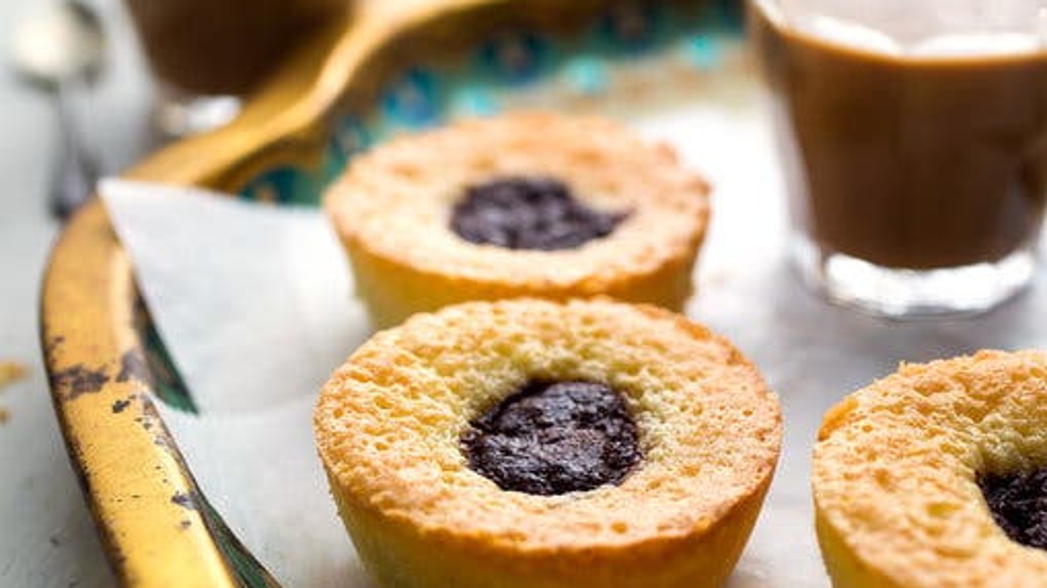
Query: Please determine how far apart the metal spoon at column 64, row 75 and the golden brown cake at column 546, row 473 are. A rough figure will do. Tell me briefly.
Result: 22 centimeters
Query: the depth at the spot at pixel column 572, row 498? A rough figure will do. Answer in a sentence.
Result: That's 37 centimeters.
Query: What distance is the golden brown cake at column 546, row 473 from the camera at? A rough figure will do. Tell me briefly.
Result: 38 centimeters, roughly.
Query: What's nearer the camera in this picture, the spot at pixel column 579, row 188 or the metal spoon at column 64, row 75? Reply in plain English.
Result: The spot at pixel column 579, row 188, by the look of it.
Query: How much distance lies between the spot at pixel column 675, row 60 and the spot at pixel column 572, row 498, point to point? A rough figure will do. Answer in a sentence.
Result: The distance is about 19 centimeters.
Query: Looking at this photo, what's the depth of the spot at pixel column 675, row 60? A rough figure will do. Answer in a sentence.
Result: The camera is 54 centimeters from the spot at pixel column 675, row 60.
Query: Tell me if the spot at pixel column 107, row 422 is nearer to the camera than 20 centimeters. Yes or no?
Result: no
